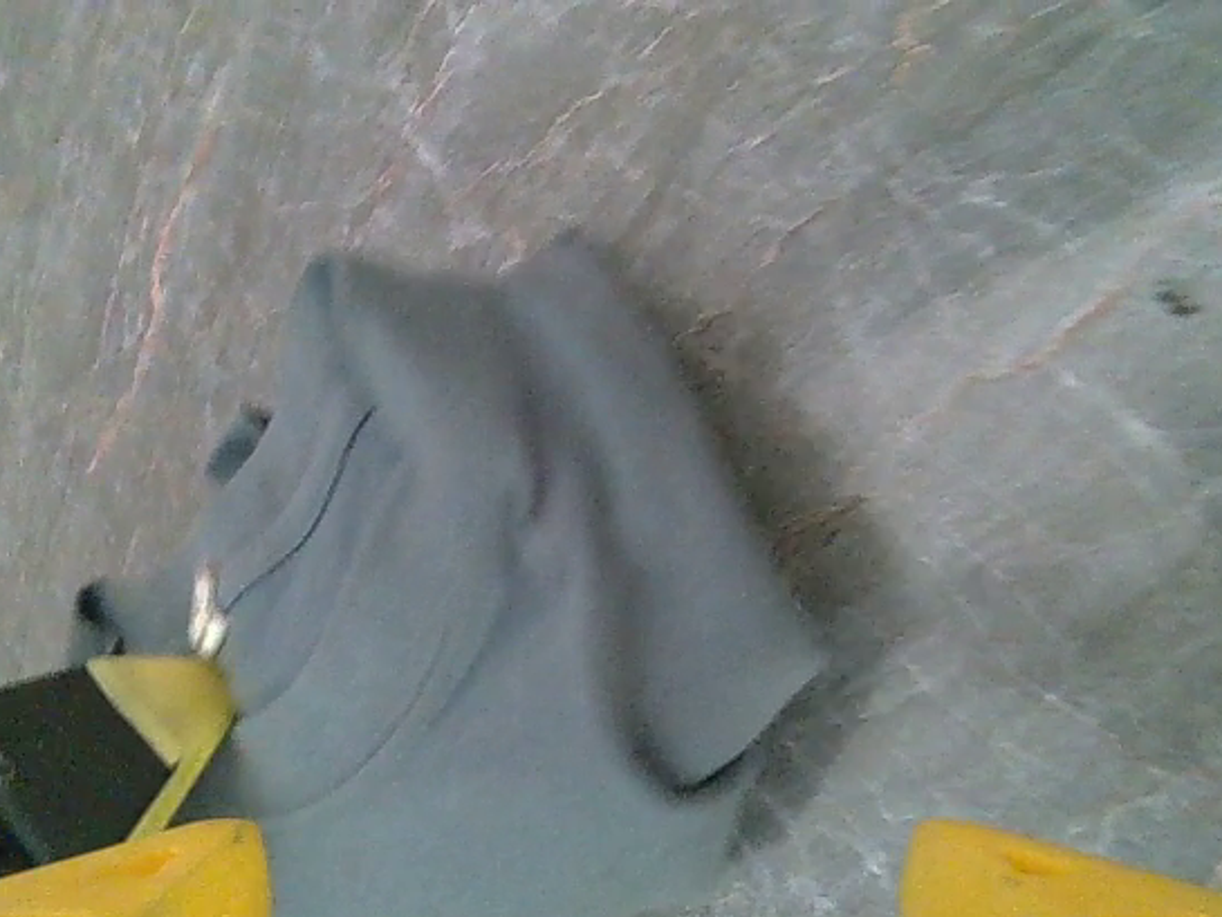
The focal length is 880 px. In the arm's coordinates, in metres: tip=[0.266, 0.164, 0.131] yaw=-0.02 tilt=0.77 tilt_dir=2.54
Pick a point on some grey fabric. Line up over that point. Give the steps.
Grey fabric: at (519, 640)
Going straight down, the gripper lands at: (930, 672)
Gap right in the picture ≈ -0.066 m
Gap up in the picture ≈ 0.007 m
Picture right, in the arm's axes = (cos(yaw), sin(yaw)) = (cos(-0.02), sin(-0.02)) = (1.000, -0.020)
Picture up, in the arm's axes = (-sin(yaw), cos(yaw)) = (0.020, 1.000)
Move = gap right × picture right + gap up × picture up = -0.066 × (1.000, -0.020) + 0.007 × (0.020, 1.000) = (-0.066, 0.008) m
Goal = tip + move = (0.266, 0.164) + (-0.066, 0.008) = (0.200, 0.172) m
Length of the move = √((-0.066)² + 0.008²) = 0.066 m
Lined up before the move (within 0.02 m)? 0.066 ≥ 0.02, so no
